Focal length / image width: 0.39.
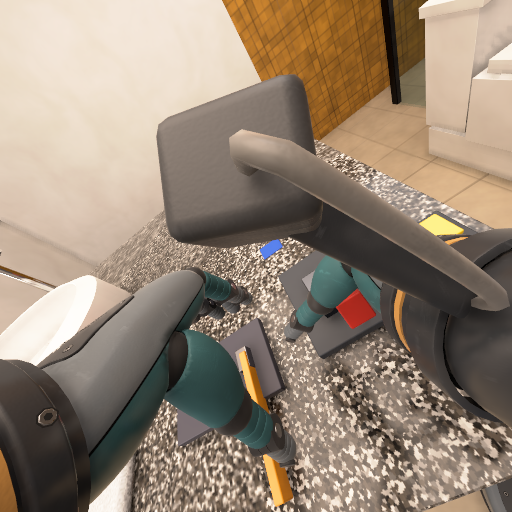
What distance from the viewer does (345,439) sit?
9.91 inches

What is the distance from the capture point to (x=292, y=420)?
29.0cm

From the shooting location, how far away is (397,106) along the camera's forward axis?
182.6cm

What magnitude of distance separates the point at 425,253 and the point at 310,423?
1.092 feet

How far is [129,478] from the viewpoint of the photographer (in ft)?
1.177

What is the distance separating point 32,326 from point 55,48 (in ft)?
5.505

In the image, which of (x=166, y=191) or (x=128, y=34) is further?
(x=128, y=34)

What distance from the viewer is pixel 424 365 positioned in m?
0.076

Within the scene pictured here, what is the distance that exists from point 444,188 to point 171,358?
164.8cm

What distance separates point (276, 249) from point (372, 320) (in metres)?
0.238

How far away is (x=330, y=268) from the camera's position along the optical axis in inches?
5.70

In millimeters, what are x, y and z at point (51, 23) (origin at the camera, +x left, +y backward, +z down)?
(1207, -1281, -1372)

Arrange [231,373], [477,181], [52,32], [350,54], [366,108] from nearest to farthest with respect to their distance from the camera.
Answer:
[231,373], [477,181], [52,32], [350,54], [366,108]

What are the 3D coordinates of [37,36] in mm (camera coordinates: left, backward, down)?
(1304, -1297, -1310)

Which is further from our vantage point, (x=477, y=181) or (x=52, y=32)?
(x=52, y=32)

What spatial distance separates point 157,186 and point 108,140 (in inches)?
18.74

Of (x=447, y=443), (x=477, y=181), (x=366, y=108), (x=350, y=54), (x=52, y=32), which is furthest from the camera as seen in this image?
(x=366, y=108)

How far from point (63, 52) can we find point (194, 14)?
86.2 cm

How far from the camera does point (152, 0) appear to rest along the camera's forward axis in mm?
1334

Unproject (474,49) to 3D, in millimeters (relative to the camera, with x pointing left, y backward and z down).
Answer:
(-897, -892, -848)

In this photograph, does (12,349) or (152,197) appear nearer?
(12,349)

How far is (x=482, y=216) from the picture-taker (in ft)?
3.468

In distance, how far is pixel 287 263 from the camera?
1.441 ft
